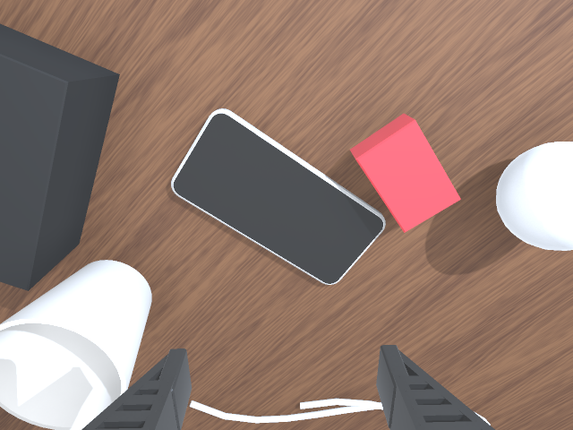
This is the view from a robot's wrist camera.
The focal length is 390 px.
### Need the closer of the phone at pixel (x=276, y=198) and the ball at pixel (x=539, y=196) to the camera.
ball

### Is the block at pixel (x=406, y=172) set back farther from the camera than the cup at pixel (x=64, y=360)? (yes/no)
No

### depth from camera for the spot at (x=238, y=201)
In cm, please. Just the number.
26.8

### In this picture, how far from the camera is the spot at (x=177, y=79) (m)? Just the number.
0.244

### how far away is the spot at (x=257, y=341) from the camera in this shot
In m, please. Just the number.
0.327

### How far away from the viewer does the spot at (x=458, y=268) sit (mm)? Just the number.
297

